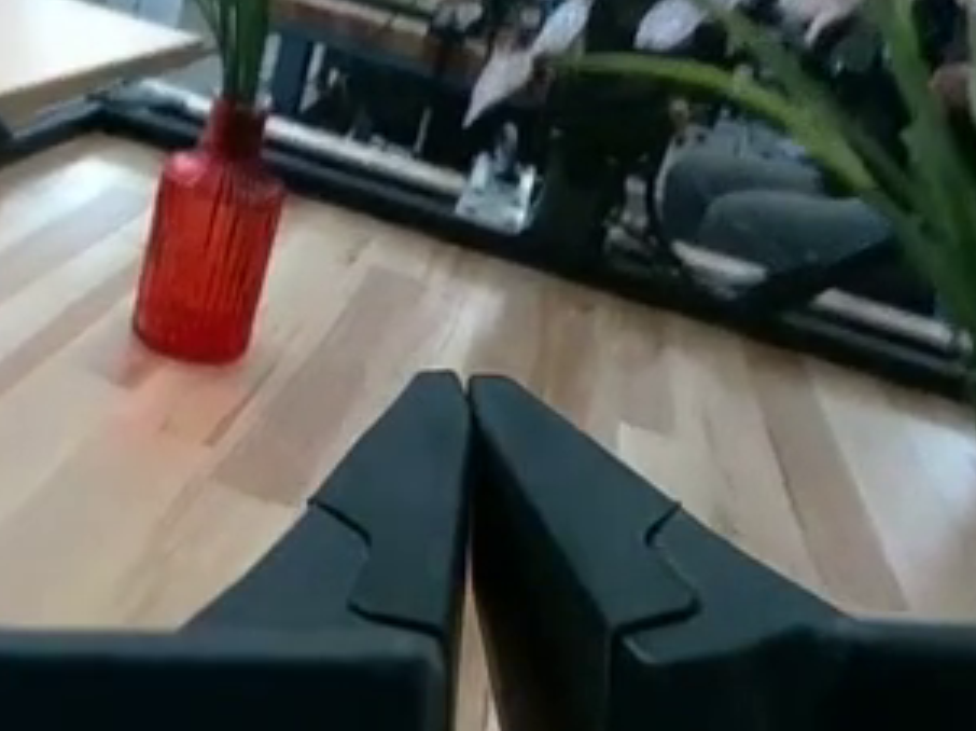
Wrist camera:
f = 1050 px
[request] How wide must the gripper open to fit around the small red vase at (218, 189) in centimeters?
[reply] Close to 5.7 centimetres.
[request] Compute the depth of the small red vase at (218, 189) in camera coordinates. I need it in centimeters.
[reply] 48.8 centimetres.
[request] longest dimension the small red vase at (218, 189)
I need it in centimeters.
[reply] I'd put the small red vase at (218, 189) at 12.5 centimetres.
